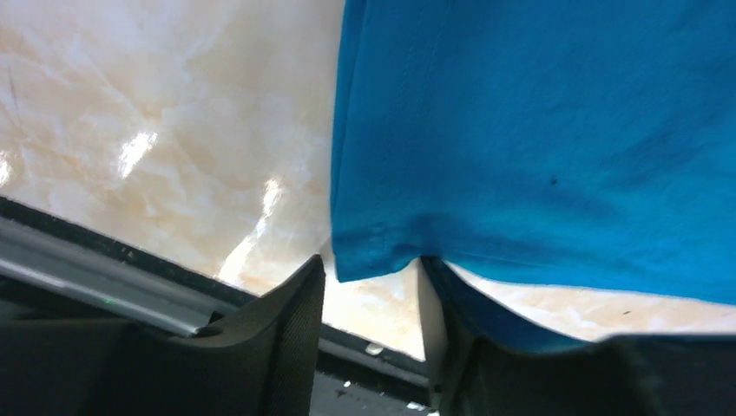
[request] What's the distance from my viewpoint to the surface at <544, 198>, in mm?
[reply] 125 mm
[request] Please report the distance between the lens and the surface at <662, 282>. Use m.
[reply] 0.146 m
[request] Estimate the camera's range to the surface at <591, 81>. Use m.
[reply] 0.102 m
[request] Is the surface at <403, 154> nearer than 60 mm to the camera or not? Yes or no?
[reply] No
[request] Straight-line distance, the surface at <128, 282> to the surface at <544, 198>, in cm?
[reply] 18.3 cm
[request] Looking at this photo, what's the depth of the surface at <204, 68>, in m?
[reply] 0.106 m
